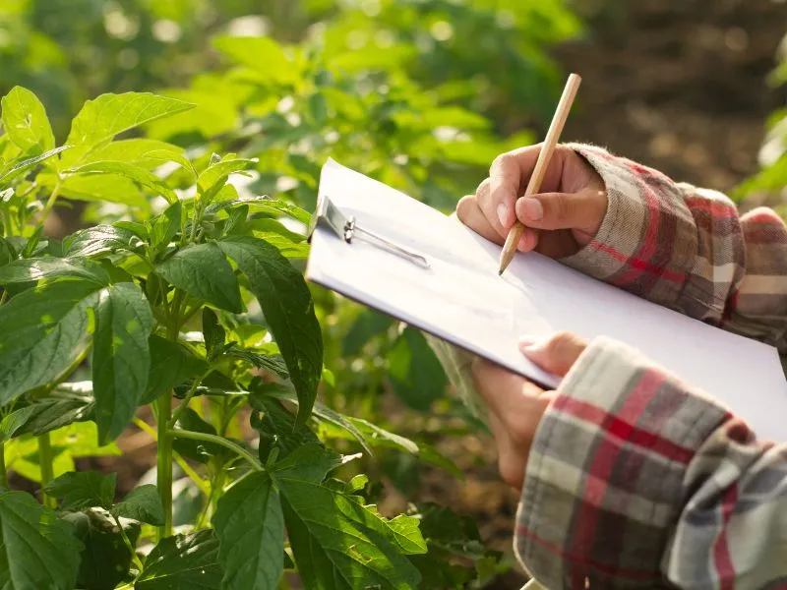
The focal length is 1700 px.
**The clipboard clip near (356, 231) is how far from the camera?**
The depth of the clipboard clip near (356, 231) is 1096 mm.

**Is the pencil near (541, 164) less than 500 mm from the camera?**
No

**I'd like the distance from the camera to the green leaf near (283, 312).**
The camera's distance to the green leaf near (283, 312) comes out to 1081 mm.

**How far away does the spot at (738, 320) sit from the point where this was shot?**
The range from the camera to the spot at (738, 320) is 1260 mm.

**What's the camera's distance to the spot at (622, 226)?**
In this image, the depth of the spot at (622, 226) is roughly 1213 mm.

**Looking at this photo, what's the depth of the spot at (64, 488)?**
The spot at (64, 488) lies at roughly 1113 mm from the camera.

